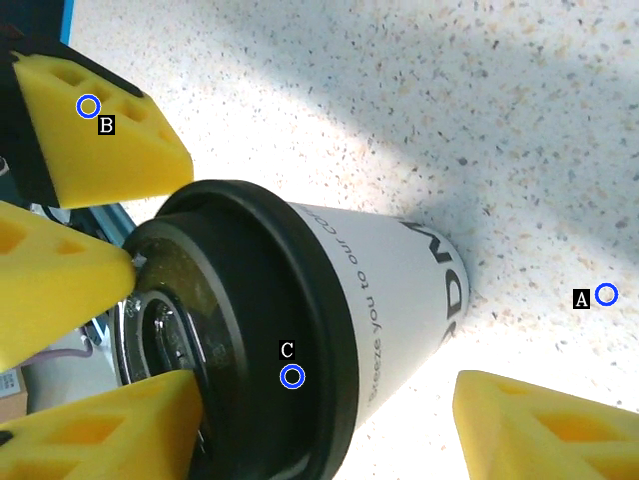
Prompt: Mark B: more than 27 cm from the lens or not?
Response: no

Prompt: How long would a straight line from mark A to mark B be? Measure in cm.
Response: about 19.0 cm

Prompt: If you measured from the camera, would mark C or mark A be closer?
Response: mark C

